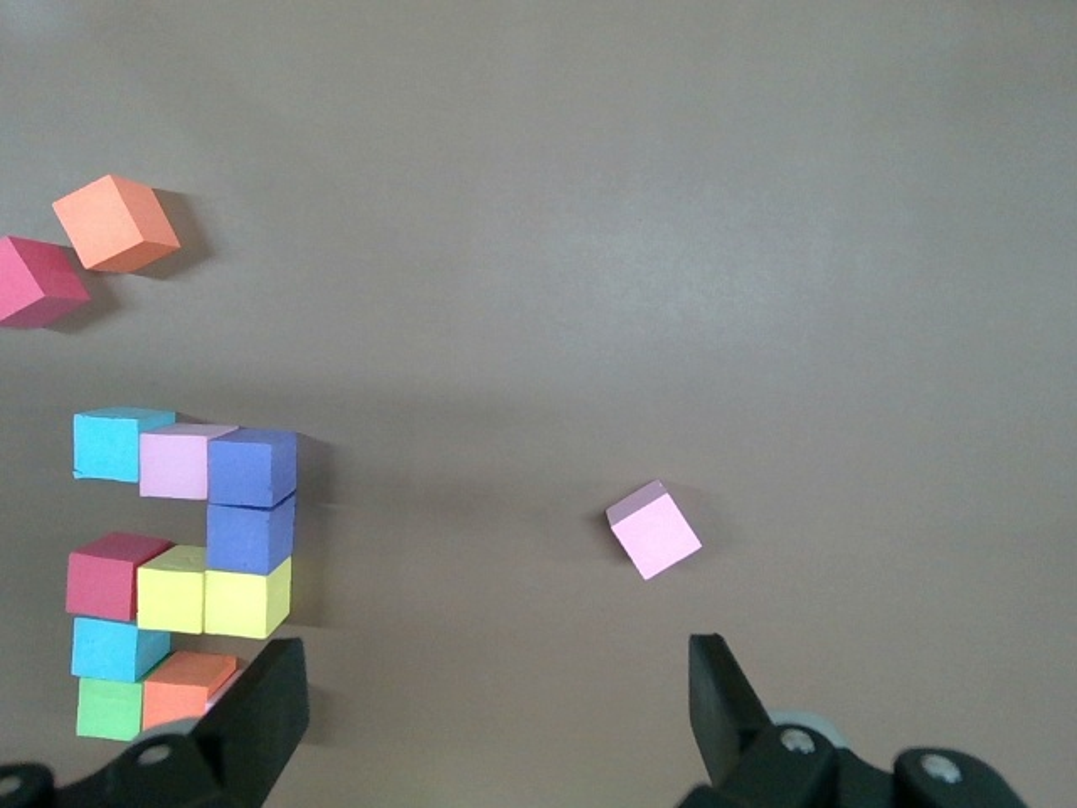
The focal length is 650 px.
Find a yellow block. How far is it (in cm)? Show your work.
Pixel: (244, 605)
Opposite edges: (206, 598), (290, 598)
Size in the image = 290 - 206 = 84 px
True size ≈ 7.6 cm
Distance = focal length * true size / size in the image = 650 * 7.6 / 84 = 58.8 cm
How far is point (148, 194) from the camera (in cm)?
59.8
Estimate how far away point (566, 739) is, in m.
0.67
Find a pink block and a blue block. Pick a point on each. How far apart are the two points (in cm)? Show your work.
Pink block: at (652, 531), depth ≈ 57.9 cm
Blue block: at (118, 652), depth ≈ 60.7 cm
Difference across the image ≈ 51.1 cm
Depth difference = 60.7 - 57.9 = 2.8 cm
Distance = sqrt(difference across the image^2 + depth difference^2) = sqrt(51.1^2 + 2.8^2) = 51.2 cm
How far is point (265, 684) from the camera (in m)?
0.13
